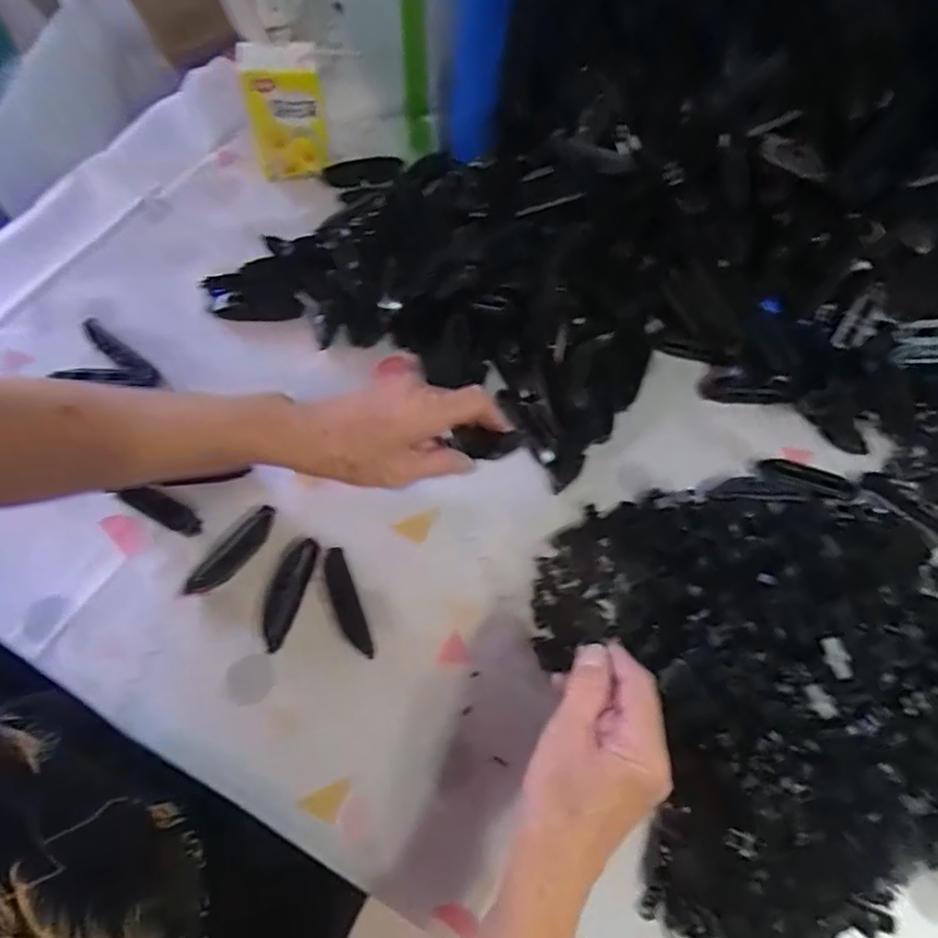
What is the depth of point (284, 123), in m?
0.57
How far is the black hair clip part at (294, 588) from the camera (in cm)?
43.1
